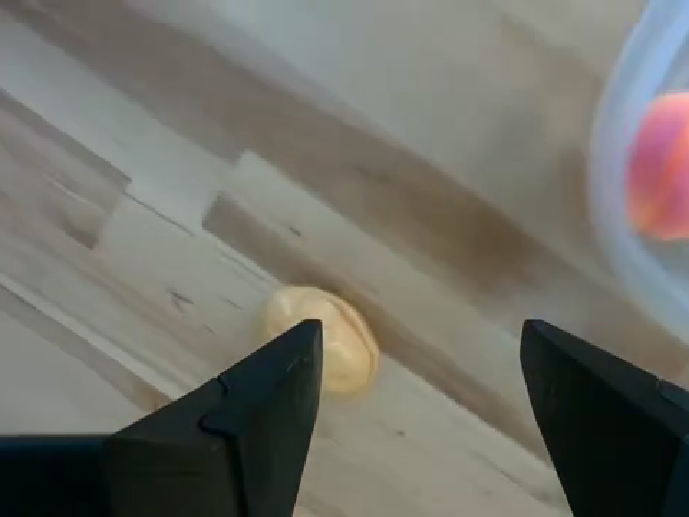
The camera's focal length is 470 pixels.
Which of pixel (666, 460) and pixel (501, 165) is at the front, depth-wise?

Closer: pixel (666, 460)

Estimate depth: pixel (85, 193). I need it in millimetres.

I'd say 248 mm.

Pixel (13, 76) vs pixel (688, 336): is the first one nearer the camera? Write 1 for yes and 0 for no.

0

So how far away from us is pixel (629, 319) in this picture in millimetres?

213 mm, roughly.

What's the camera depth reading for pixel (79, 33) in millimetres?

234 mm, roughly.

